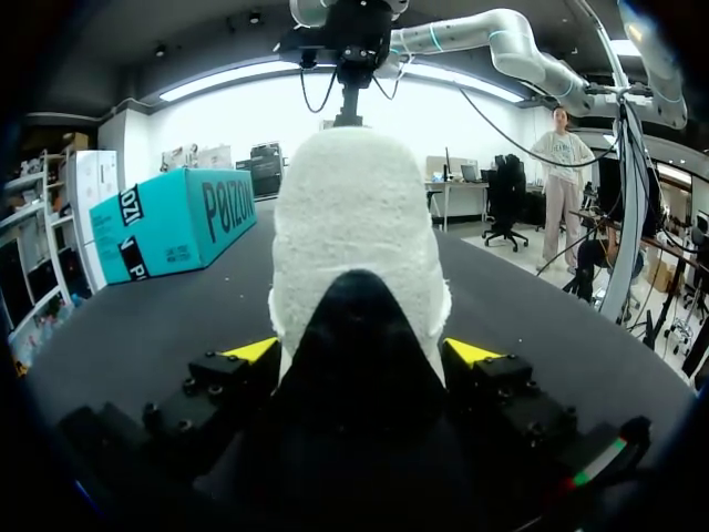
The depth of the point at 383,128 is 284 cm.
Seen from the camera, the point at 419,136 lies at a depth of 297 cm.
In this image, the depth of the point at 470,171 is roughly 298 cm.
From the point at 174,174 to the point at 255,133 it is 297 cm.
